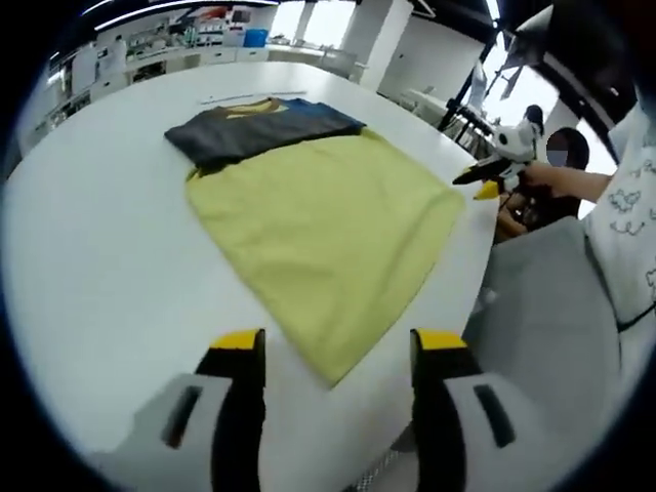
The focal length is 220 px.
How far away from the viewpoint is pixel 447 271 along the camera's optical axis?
22.8cm

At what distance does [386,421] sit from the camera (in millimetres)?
114

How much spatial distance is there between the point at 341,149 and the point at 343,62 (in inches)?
114.04

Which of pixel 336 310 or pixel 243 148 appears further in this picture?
pixel 243 148

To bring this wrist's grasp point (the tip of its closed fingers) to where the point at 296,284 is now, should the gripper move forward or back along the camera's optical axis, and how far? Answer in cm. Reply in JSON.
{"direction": "forward", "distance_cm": 3.9}

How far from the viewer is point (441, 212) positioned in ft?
0.972

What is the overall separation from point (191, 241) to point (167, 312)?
0.215 ft

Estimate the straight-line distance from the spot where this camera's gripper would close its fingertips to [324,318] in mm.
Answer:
30

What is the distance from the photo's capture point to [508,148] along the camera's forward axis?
0.272 m

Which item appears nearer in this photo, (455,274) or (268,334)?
(268,334)

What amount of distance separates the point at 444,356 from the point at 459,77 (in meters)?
5.180

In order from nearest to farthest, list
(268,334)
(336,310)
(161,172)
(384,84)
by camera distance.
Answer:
(268,334)
(336,310)
(161,172)
(384,84)

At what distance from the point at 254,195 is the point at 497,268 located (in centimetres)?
35.9

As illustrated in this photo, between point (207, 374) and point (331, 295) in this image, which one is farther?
point (331, 295)

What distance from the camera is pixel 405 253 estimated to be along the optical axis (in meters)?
0.220

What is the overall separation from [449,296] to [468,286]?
1.77 inches

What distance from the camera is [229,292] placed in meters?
0.144

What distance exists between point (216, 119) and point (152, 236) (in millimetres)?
246

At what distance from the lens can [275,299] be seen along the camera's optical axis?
151 mm

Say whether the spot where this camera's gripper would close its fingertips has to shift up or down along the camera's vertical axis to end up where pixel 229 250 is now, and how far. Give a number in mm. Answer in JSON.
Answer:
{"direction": "up", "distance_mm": 42}

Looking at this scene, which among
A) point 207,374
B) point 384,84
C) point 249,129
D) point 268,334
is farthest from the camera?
point 384,84

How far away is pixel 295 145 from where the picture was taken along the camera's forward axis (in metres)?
0.288

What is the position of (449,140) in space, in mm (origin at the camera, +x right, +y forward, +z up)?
(423, 662, 371)

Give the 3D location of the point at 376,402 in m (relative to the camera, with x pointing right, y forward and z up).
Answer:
(0.030, 0.124, -0.119)

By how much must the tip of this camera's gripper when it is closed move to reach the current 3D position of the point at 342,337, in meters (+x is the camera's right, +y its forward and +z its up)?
(0.008, 0.024, -0.021)

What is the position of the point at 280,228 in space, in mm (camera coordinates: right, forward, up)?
(-50, 191, 11)

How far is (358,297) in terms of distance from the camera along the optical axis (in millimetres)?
172
